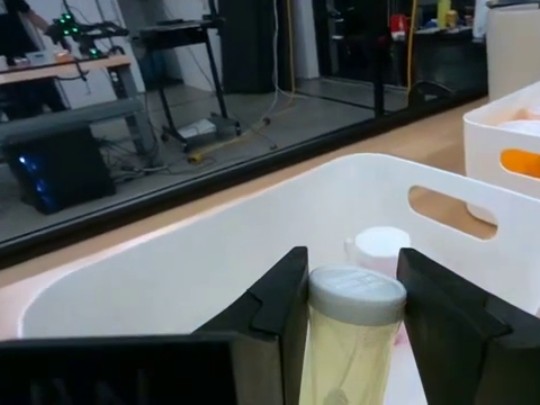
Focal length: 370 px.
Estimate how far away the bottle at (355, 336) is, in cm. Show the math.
Real span ≈ 2.2 cm
Edges: (310, 334), (394, 339)
Span in pixels = √((394 - 310)² + (339 - 334)²) = 84 px
Distance = focal length × real span / span in pixels = 370 × 2.2 / 84 = 9.7 cm
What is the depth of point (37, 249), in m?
0.309
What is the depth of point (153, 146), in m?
3.018
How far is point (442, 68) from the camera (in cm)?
285.1
